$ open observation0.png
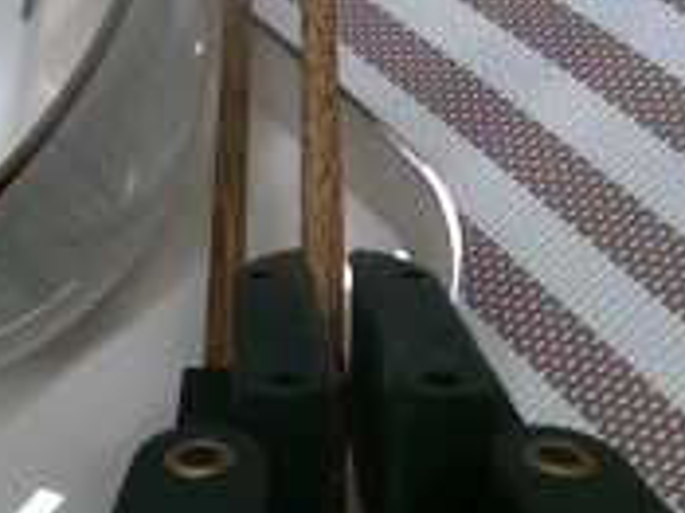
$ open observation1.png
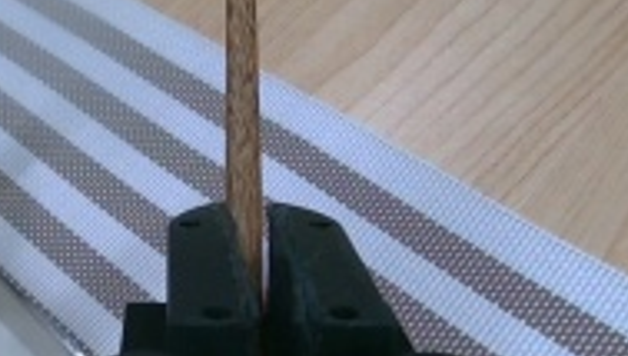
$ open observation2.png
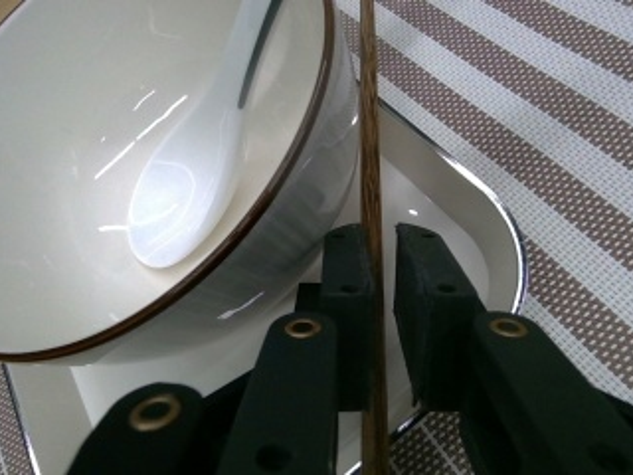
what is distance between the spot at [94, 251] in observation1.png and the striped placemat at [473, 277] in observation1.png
10.7 cm
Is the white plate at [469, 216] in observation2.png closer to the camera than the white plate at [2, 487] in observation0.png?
yes
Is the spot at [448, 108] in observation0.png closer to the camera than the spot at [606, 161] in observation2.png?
no
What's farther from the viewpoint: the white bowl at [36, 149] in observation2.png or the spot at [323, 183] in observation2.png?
the white bowl at [36, 149] in observation2.png
